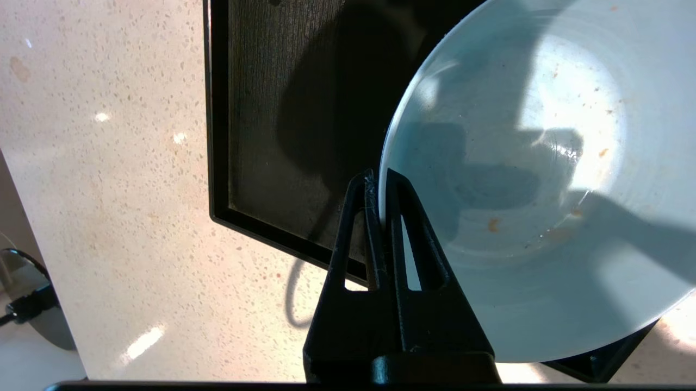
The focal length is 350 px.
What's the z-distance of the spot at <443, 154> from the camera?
About 0.154 m from the camera.
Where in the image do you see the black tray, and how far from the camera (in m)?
<261, 136>, 0.219 m
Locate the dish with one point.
<533, 163>
